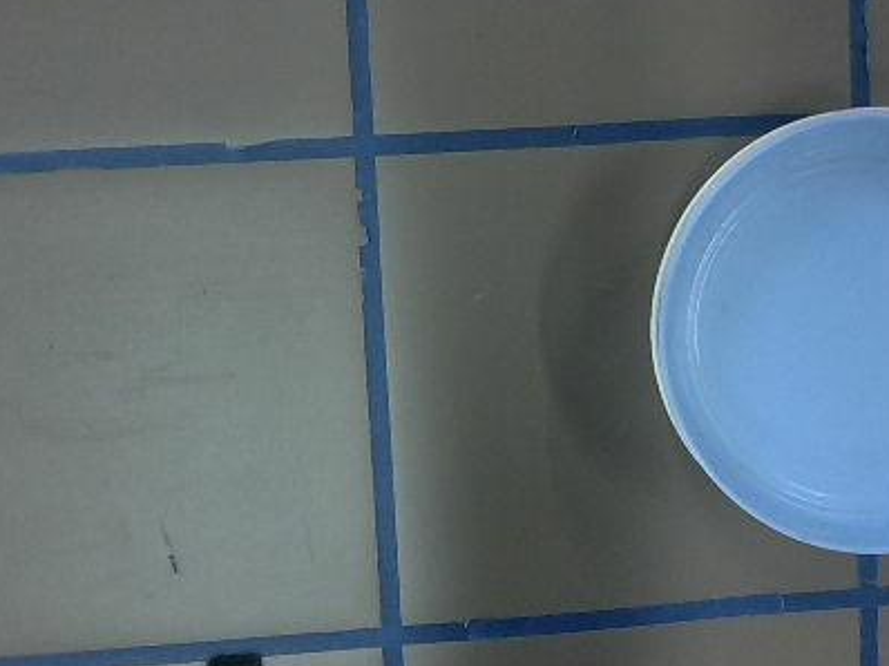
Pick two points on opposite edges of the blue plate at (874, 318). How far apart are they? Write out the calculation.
Actual size: about 21.1 cm
Opposite edges: (872, 110), (872, 553)
Size in pixels = 553 - 110 = 443 px
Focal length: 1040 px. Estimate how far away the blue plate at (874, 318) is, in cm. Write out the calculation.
Depth = focal length * actual size / size in pixels = 1040 * 21.1 / 443 = 49.5 cm
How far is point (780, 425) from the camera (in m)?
0.512
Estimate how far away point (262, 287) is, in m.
0.497
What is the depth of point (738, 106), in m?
0.506
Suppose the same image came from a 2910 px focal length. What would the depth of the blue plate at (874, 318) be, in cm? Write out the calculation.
Depth = focal length * actual size / size in pixels = 2910 * 21.1 / 443 = 138.6 cm
